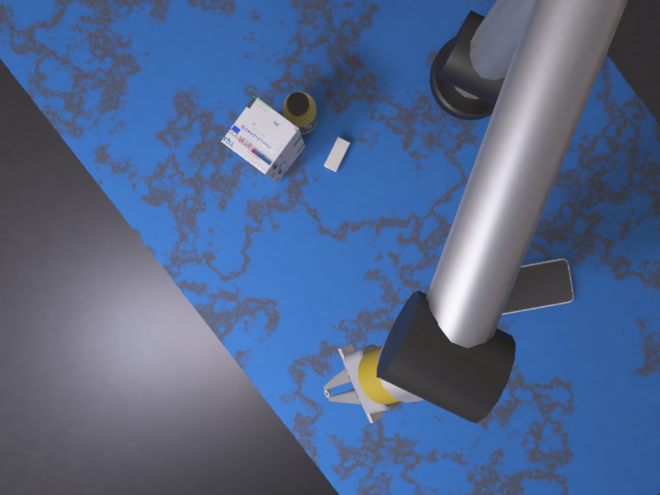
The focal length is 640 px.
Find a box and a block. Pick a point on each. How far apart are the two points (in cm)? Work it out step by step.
Box: at (265, 139), depth ≈ 78.0 cm
Block: at (337, 154), depth ≈ 95.5 cm
Gap across the image ≈ 9.0 cm
Depth gap = 95.5 − 78.0 = 17.5 cm
Distance = √(gap across the image² + depth gap²) = √(9.0² + 17.5²) = 19.7 cm
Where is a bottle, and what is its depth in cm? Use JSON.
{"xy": [300, 111], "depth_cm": 83.9}
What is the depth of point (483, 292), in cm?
57.5
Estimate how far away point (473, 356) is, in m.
0.59
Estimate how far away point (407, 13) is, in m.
0.96
